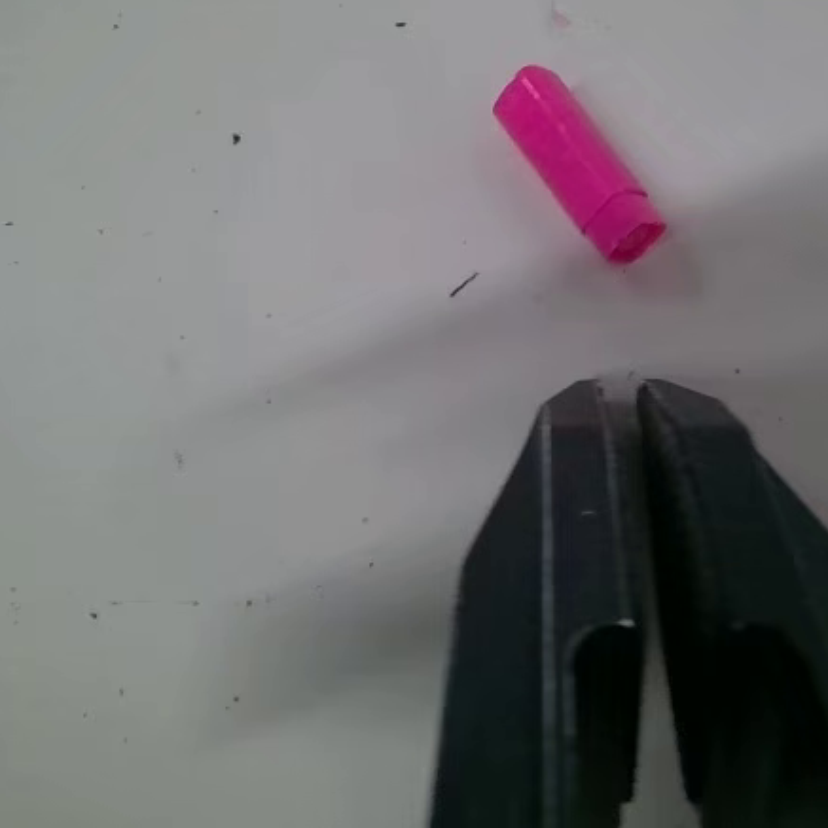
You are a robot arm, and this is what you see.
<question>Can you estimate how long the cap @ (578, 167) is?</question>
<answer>3.2 centimetres, roughly.</answer>
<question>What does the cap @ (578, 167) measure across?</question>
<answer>About 1.1 centimetres, judging by the image.</answer>
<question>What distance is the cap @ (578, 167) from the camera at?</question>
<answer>That's 10.4 centimetres.</answer>
